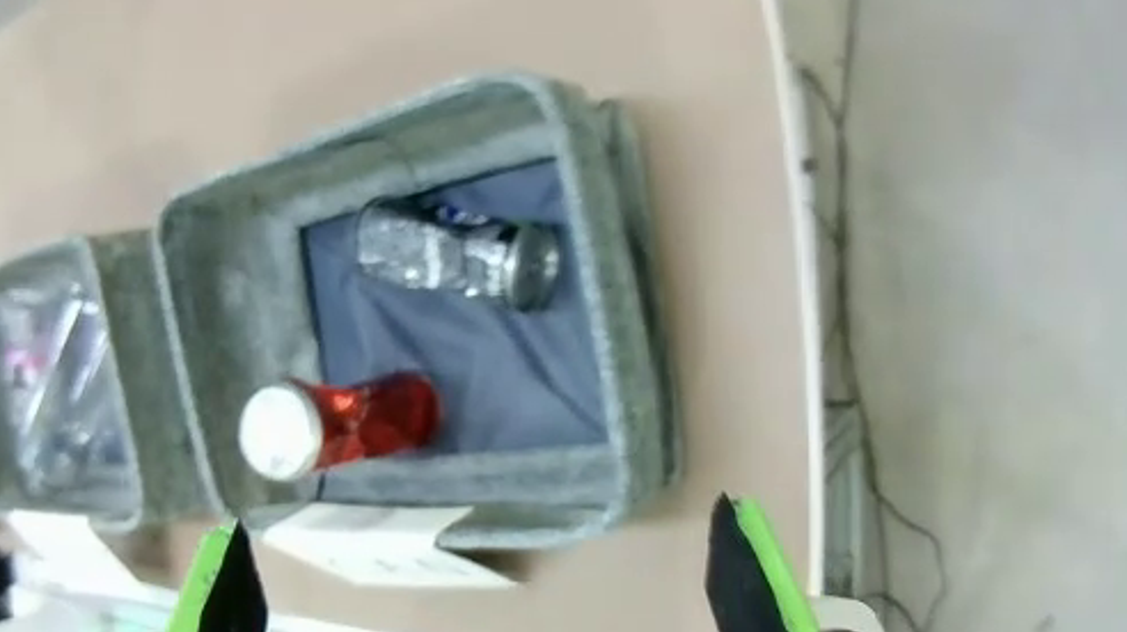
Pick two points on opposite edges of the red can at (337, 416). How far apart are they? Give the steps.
True size ≈ 4.2 cm
Endpoints: (336, 387), (341, 464)
Apparent size = √((341 − 336)² + (464 − 387)²) = 77 px
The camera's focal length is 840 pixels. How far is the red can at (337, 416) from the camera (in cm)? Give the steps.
Depth = focal length × true size / apparent size = 840 × 4.2 / 77 = 45.8 cm
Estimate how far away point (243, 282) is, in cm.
55.2
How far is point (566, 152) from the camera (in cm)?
36.0
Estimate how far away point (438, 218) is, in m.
0.474
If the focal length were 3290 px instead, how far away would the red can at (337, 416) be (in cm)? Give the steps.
Depth = focal length × true size / apparent size = 3290 × 4.2 / 77 = 179.5 cm
